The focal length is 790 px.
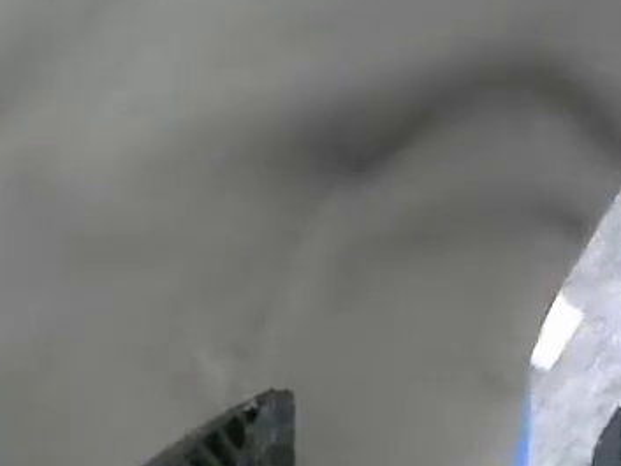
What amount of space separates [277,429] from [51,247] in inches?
3.65

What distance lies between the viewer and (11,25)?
0.20 metres

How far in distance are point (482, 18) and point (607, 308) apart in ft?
0.33

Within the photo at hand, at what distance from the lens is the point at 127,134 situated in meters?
0.19

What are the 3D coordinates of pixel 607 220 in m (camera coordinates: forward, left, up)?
(0.241, -0.092, 0.004)

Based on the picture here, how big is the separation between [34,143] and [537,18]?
13.2 cm

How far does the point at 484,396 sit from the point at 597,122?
3.33 inches

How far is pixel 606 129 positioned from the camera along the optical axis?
0.744 ft

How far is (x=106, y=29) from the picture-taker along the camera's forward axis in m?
0.20

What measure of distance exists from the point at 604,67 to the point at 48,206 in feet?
0.50

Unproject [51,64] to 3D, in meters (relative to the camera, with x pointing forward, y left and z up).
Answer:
(0.193, 0.060, 0.039)

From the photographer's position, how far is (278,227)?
199 millimetres

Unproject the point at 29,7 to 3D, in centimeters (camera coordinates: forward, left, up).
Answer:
(20.1, 6.8, 5.4)

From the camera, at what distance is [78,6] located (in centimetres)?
19.9

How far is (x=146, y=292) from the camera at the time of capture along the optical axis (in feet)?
0.64

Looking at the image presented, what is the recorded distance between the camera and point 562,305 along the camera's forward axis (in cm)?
24.3

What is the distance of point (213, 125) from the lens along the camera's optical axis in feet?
0.63
